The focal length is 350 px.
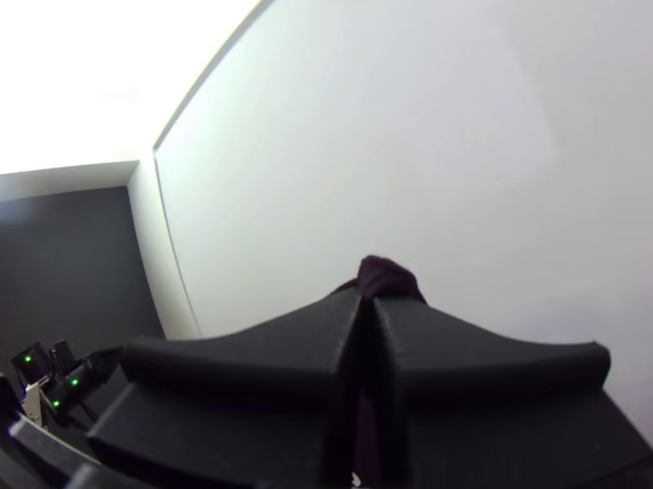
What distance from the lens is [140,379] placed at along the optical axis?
0.140 feet

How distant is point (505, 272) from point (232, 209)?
68.0 cm

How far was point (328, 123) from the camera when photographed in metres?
0.594

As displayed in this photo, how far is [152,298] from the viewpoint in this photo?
1.685 meters

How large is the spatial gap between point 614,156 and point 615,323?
22.0 cm

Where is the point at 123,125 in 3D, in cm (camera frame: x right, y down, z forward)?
(-105.5, -56.0, 146.2)

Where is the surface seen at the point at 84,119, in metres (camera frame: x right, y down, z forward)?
(-1.235, -0.562, 1.326)

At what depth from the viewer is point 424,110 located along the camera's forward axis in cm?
46.1

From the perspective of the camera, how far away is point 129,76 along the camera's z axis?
1342mm

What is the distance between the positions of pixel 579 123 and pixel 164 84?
4.450ft

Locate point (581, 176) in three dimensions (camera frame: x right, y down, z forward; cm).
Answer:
(31.0, -7.6, 33.1)

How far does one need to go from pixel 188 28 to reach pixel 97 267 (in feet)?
4.201

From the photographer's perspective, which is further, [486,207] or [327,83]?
[327,83]

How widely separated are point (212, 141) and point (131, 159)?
0.861 metres

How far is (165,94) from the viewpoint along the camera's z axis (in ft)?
3.746

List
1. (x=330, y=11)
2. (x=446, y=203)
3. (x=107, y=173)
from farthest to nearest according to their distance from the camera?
(x=107, y=173) > (x=330, y=11) > (x=446, y=203)

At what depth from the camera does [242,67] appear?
2.480 ft

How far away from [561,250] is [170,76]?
1.322m

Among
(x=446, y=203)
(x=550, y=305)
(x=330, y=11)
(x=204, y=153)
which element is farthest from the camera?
(x=204, y=153)

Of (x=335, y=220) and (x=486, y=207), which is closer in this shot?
(x=486, y=207)

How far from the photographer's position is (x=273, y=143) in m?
0.714

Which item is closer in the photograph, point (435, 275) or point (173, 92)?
point (435, 275)

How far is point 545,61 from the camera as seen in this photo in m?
0.323
